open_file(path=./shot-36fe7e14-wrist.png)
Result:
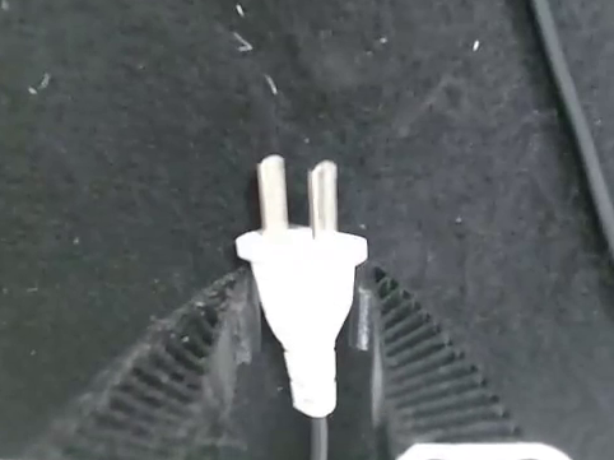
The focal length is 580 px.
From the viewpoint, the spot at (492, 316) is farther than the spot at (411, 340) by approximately 2.6 cm.
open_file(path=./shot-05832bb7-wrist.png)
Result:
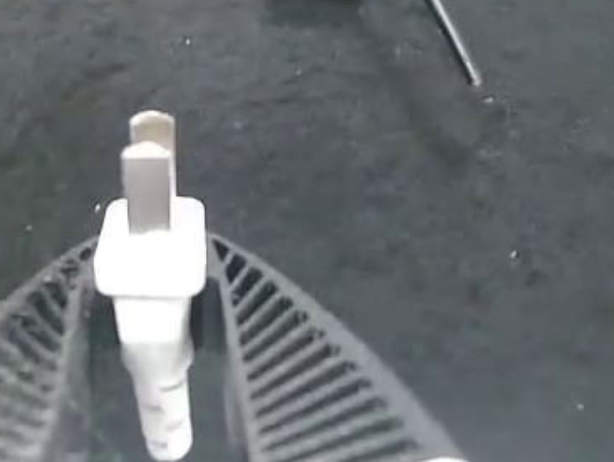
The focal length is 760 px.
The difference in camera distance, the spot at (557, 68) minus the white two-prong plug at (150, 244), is 11.4 cm.
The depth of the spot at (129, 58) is 20.2 cm.
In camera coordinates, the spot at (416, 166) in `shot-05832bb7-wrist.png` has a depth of 20.6 cm.
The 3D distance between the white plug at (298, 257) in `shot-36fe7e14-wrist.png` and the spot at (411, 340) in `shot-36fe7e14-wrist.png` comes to 2.6 cm.
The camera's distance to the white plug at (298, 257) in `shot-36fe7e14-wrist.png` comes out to 11.0 cm.
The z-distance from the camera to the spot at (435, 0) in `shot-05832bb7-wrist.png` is 19.7 cm.
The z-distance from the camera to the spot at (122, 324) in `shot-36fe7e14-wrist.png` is 12.2 cm.
